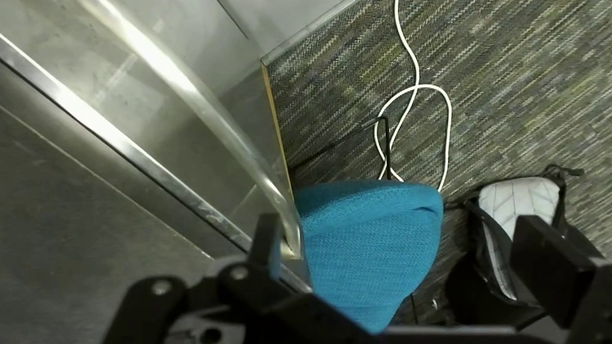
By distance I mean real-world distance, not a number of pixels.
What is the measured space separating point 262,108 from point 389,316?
926 mm

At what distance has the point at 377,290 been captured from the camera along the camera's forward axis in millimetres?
1345

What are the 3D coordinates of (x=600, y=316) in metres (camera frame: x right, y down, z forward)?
(0.063, 0.031, 0.088)

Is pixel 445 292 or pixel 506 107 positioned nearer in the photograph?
pixel 506 107

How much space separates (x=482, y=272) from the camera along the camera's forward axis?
5.923 ft

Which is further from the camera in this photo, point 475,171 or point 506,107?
point 475,171

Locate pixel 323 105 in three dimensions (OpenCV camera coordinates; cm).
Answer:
(5.8, -21.3, 137.3)

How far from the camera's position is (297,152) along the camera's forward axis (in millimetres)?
1479

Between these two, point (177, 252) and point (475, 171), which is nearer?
point (177, 252)

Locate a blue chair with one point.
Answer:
(367, 252)

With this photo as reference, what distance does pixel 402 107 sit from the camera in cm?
142.4

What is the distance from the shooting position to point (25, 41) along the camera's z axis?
298 millimetres

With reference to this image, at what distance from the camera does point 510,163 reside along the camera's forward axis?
5.571 ft

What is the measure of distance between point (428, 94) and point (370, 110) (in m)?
0.204

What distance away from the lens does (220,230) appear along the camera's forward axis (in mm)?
436

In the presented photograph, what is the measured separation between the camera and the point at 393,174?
5.255 feet

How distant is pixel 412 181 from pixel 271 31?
810 mm

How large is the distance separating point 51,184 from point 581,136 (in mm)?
1872

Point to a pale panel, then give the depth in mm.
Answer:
(518,199), 1738 mm

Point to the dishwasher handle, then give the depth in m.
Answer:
(179,78), 0.359 m
